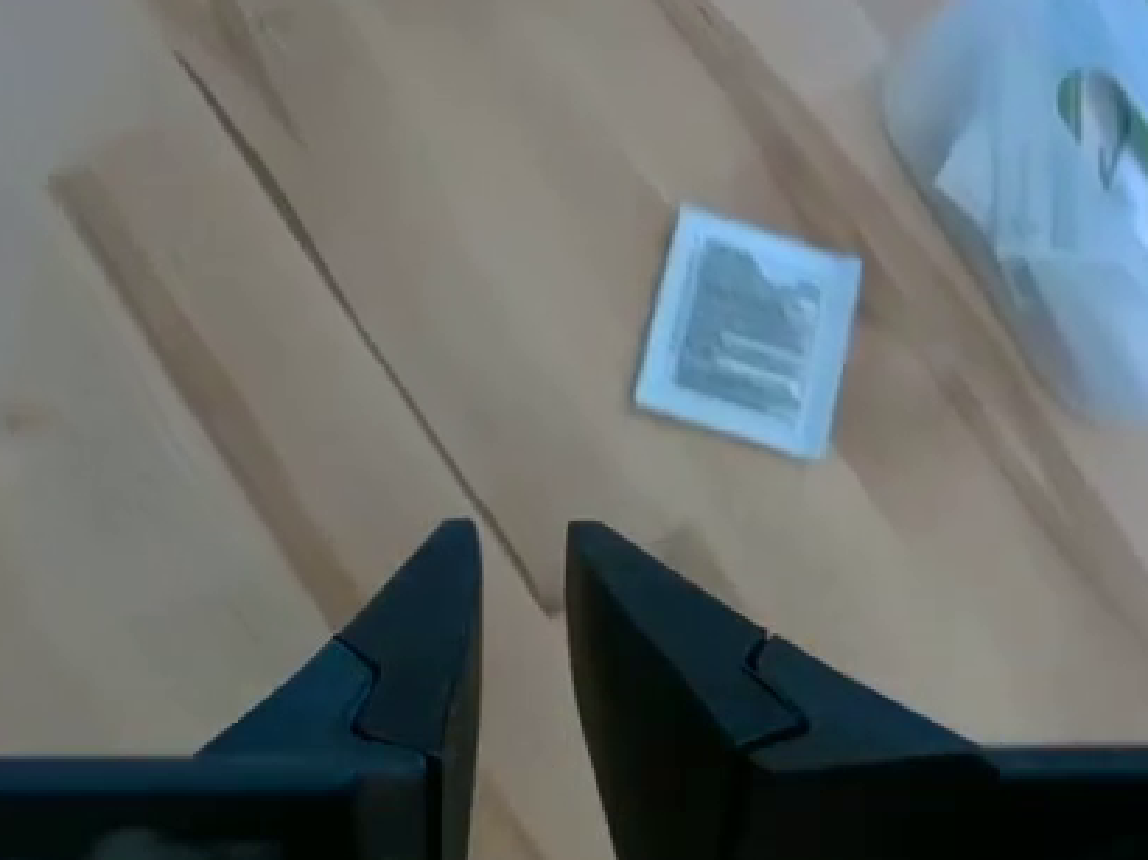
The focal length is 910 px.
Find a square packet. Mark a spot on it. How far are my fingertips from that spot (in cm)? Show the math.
Where the fingertips would meet: pixel (544, 569), depth ≈ 10.9 cm
Square packet: pixel (749, 331), depth ≈ 23.4 cm
Forward = object depth − fingertip depth = 23.4 − 10.9 = 12.5 cm
Right of the fingertips ≈ 6.5 cm
Down from the fingertips ≈ -4.0 cm
Total distance = √(forward² + right² + down²) = √(12.5² + 6.5² + (-4.0)²) = 14.6 cm
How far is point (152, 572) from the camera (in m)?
0.205
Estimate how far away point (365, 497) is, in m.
0.215
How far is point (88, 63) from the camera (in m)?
0.224
